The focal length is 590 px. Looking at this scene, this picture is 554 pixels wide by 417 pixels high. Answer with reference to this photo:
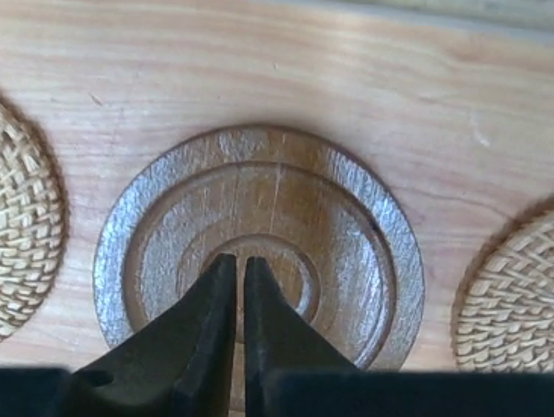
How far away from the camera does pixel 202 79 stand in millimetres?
186

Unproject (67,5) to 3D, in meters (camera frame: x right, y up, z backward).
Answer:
(-0.066, 0.064, -0.181)

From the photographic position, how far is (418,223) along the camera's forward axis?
196 millimetres

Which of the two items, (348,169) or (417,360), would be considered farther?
(417,360)

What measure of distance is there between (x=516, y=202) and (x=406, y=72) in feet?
0.184

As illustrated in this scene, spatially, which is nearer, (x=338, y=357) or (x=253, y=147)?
(x=338, y=357)

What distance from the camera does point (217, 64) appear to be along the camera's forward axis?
185mm

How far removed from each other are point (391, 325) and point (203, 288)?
100 millimetres

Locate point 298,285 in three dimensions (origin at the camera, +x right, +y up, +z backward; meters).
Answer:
(0.007, -0.025, -0.196)

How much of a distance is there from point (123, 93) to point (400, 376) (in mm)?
171

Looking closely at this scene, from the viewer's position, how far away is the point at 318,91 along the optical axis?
18.5cm

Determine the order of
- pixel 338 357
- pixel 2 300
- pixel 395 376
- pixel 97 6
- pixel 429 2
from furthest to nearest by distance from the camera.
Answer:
1. pixel 2 300
2. pixel 97 6
3. pixel 429 2
4. pixel 338 357
5. pixel 395 376

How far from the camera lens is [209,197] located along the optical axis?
18.9cm

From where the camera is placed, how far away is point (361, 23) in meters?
0.179

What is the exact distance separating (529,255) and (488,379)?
0.172m

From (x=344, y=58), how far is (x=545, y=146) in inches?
2.75

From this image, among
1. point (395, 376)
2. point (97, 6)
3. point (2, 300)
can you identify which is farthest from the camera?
point (2, 300)

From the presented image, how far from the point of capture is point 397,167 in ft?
0.626

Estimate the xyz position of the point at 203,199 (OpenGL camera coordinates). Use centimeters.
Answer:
(-2.4, 0.3, -18.9)

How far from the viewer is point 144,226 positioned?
192 millimetres

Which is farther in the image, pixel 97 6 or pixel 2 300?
pixel 2 300

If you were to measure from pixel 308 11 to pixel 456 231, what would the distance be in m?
0.086

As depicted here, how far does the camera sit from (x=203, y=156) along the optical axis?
18.5 centimetres
